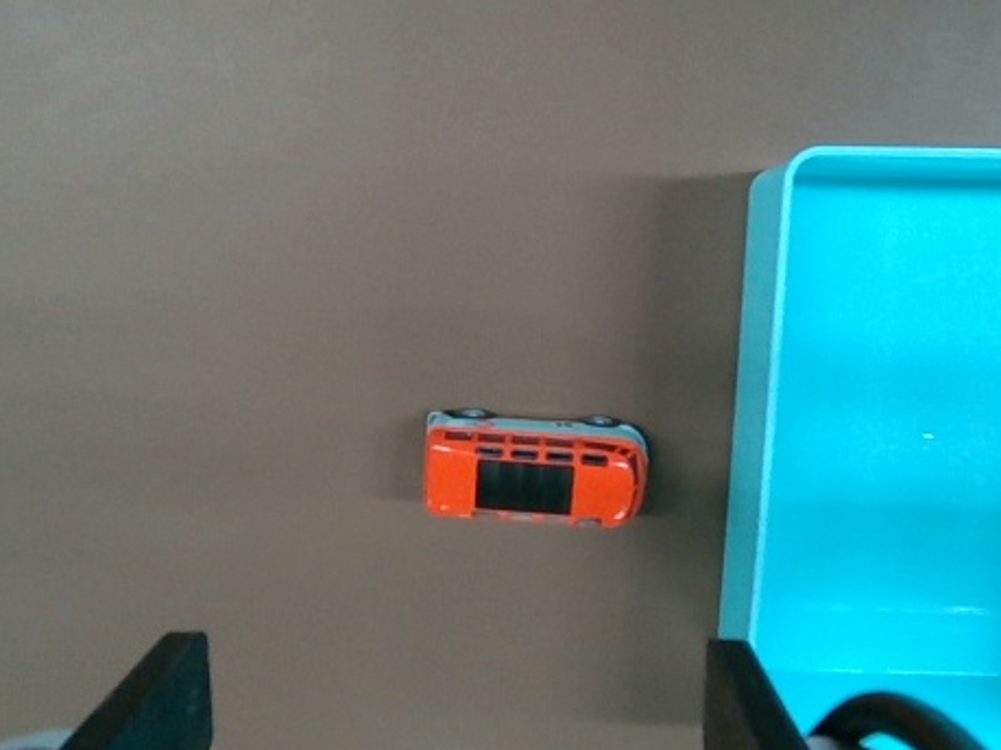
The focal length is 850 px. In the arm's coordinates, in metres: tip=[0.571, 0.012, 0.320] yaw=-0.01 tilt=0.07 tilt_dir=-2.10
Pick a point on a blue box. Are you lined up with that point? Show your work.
Blue box: pixel (973, 496)
Spot straight below the gripper: (515, 353)
Gap right in the picture ≈ 0.266 m
Gap up in the picture ≈ -0.086 m
Picture right, in the arm's axes = (cos(yaw), sin(yaw)) = (cos(-0.01), sin(-0.01)) = (1.000, -0.010)
Picture up, in the arm's axes = (-sin(yaw), cos(yaw)) = (0.010, 1.000)
Move = gap right × picture right + gap up × picture up = 0.266 × (1.000, -0.010) + (-0.086) × (0.010, 1.000) = (0.265, -0.089) m
Target = tip + move = (0.571, 0.012) + (0.265, -0.089) = (0.836, -0.077) m
Distance to move = √(0.265² + (-0.089)²) = 0.280 m
Lined up (within 0.02 m)? 0.280 ≥ 0.02, so no
